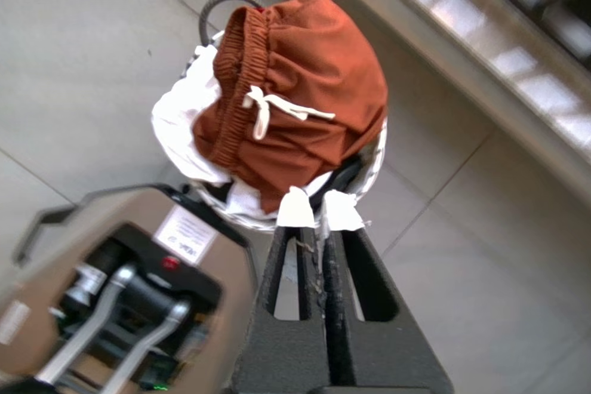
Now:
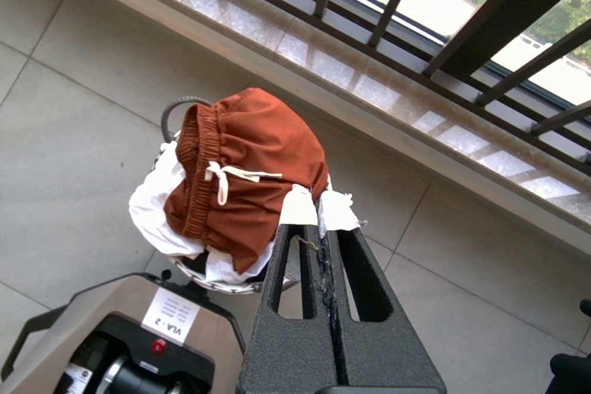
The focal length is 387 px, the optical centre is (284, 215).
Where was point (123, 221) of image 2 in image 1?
[145, 120]
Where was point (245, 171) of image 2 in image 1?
[291, 103]
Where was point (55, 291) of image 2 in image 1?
[71, 181]
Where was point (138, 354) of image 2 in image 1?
[149, 267]
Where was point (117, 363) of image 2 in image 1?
[128, 269]
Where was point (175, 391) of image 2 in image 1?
[181, 304]
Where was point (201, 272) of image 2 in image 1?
[223, 201]
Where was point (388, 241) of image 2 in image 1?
[428, 188]
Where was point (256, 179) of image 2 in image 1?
[303, 116]
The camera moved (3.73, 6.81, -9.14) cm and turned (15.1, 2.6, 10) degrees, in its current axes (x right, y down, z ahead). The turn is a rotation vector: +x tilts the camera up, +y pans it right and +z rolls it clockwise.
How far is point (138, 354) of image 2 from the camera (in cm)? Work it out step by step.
In image 1: (149, 267)
Lens distortion: small
Corrected for the turn = (149, 267) rotated by (-15.1, -2.6, -10) degrees = (138, 406)
Shift in y = 406 − 354 = 52 px
Pixels from centre = 406 − 215 = 191 px
Depth = (focal length × move down − pixels from centre × move ahead) ÷ shift = (387 × 6.81 − 191 × (-9.14)) ÷ 52 = (2635.47 − (-1745.74)) ÷ 52 = 4381.21 ÷ 52 = 84.3 cm
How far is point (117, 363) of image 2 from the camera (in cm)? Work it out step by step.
In image 1: (128, 269)
Lens distortion: small
Corrected for the turn = (128, 269) rotated by (-15.1, -2.6, -10) degrees = (115, 413)
Shift in y = 413 − 363 = 50 px
Pixels from centre = 413 − 215 = 198 px
Depth = (focal length × move down − pixels from centre × move ahead) ÷ shift = (387 × 6.81 − 198 × (-9.14)) ÷ 50 = (2635.47 − (-1809.72)) ÷ 50 = 4445.19 ÷ 50 = 88.9 cm
